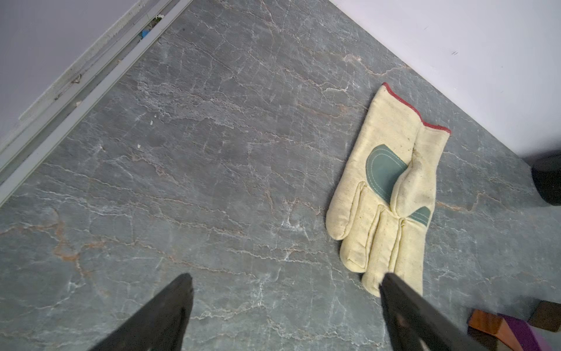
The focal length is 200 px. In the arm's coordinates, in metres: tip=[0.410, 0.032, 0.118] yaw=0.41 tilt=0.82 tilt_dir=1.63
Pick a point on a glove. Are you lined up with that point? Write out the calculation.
Glove: pixel (391, 188)
Spot straight below the gripper: (246, 260)
Offset right in the picture ~ 0.176 m
Offset up in the picture ~ 0.074 m
Picture right, in the arm's axes = (cos(yaw), sin(yaw)) = (cos(0.41), sin(0.41)) = (0.917, 0.399)
Picture up, in the arm's axes = (-sin(yaw), cos(yaw)) = (-0.399, 0.917)
Move = offset right * picture right + offset up * picture up = 0.176 * (0.917, 0.399) + 0.074 * (-0.399, 0.917) = (0.132, 0.138) m
Target = tip + move = (0.410, 0.032) + (0.132, 0.138) = (0.542, 0.170) m
Distance to move = sqrt(0.132**2 + 0.138**2) = 0.191 m
Lined up (within 0.02 m)? 0.191 >= 0.02, so no
